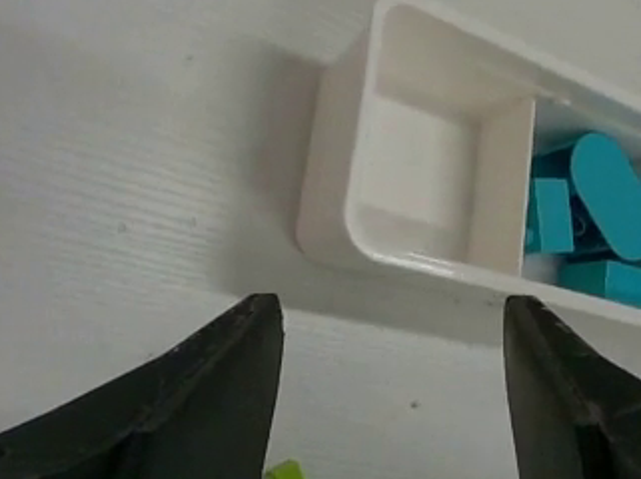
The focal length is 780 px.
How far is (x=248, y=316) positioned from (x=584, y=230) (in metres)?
0.25

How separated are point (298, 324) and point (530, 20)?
0.20m

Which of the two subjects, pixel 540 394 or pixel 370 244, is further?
pixel 370 244

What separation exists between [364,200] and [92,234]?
0.10 metres

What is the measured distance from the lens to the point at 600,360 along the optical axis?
103 millimetres

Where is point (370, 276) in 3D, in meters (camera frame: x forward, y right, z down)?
(0.318, 0.021, 0.015)

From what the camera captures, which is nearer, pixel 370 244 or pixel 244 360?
pixel 244 360

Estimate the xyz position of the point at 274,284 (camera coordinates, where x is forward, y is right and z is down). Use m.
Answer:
(0.300, -0.016, 0.017)

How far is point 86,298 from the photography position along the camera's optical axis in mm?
270

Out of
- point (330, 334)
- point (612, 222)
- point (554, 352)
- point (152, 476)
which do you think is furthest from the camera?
point (612, 222)

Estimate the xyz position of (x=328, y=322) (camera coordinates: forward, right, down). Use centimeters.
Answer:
(30.7, 0.4, 3.2)

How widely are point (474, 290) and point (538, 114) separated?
3.33 inches

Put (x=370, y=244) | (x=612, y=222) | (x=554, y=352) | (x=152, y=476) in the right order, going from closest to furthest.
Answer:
(x=152, y=476)
(x=554, y=352)
(x=370, y=244)
(x=612, y=222)

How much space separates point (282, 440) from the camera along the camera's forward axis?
0.29 meters

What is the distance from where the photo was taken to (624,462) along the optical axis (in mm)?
68

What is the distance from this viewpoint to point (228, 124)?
0.984ft

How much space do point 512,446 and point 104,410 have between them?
0.28m

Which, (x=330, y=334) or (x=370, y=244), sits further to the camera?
(x=330, y=334)

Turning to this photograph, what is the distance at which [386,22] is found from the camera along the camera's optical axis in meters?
0.28

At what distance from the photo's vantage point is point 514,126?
0.32 m

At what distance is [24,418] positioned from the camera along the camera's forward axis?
0.26 m

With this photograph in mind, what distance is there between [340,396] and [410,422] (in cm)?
3.4

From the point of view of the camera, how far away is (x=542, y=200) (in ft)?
1.04
